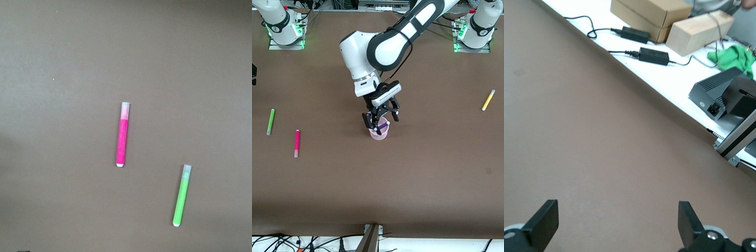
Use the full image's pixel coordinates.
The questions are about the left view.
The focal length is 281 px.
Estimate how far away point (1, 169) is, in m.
0.588
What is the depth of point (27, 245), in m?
0.601
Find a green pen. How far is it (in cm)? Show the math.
Location: (181, 195)
Edge pixels: (175, 226), (188, 165)
Span in the image = sqrt((188 - 175)^2 + (226 - 165)^2) = 62 px
Real span: about 13.2 cm
Distance = focal length * real span / span in the image = 281 * 13.2 / 62 = 59.8 cm
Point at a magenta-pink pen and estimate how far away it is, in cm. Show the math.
Location: (123, 135)
Edge pixels: (120, 167), (125, 102)
Span in the image = sqrt((125 - 120)^2 + (167 - 102)^2) = 65 px
Real span: about 13.4 cm
Distance = focal length * real span / span in the image = 281 * 13.4 / 65 = 57.9 cm
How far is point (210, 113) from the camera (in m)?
0.585
